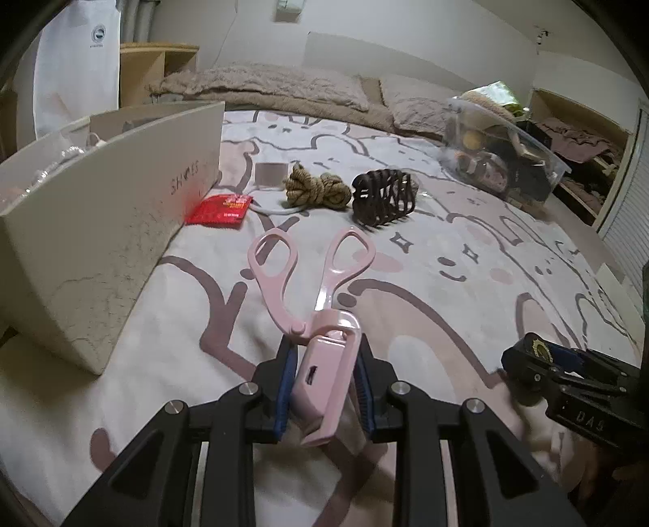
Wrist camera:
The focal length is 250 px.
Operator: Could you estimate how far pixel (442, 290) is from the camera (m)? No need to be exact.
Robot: About 0.21 m.
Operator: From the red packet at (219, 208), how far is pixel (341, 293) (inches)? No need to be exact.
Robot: About 6 in.
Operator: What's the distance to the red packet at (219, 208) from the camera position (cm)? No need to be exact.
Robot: About 24 cm.
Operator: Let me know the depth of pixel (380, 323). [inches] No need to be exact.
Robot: About 7 in.
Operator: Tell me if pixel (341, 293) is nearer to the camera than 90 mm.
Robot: No.
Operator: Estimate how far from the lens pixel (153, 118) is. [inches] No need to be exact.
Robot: About 9 in.
